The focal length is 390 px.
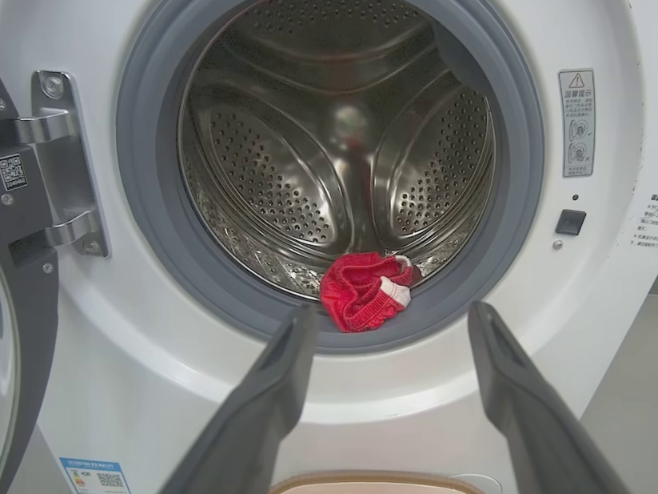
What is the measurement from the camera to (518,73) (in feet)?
0.896

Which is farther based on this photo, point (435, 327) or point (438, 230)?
point (438, 230)

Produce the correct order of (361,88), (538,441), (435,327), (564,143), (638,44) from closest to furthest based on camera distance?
(538,441)
(638,44)
(564,143)
(435,327)
(361,88)

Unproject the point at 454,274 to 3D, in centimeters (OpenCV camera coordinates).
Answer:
(13.0, 2.8, 38.6)

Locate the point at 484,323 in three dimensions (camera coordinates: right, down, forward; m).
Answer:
(0.037, 0.018, 0.087)

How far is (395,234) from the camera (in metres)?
0.708

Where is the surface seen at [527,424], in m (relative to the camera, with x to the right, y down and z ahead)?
(0.035, 0.031, 0.061)

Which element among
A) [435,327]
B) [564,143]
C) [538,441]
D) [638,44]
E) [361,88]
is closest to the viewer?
[538,441]

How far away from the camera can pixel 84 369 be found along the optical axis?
398mm

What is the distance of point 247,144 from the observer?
695mm

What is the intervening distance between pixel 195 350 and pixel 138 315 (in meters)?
0.061

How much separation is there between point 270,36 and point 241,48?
48mm

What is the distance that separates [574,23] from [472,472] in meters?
0.481

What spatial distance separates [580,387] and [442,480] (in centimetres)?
19.8

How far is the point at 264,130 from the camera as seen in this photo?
0.681 meters

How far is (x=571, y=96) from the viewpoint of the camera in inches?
10.88

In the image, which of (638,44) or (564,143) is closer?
(638,44)

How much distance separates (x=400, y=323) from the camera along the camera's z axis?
0.382 metres

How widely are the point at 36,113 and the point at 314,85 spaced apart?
39.9 cm

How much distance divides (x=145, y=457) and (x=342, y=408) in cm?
23.4

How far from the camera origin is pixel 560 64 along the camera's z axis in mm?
269

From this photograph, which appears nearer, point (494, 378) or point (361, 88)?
point (494, 378)

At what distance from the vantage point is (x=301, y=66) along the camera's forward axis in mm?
615
